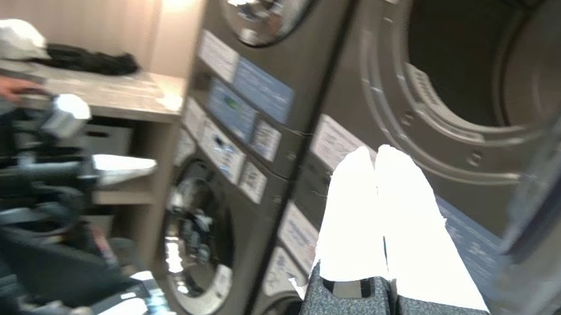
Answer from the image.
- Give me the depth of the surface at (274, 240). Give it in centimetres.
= 112.8
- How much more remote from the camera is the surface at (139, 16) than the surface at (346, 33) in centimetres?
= 100.9
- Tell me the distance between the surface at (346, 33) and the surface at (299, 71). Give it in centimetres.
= 15.3
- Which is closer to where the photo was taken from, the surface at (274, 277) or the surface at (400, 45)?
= surface at (400, 45)
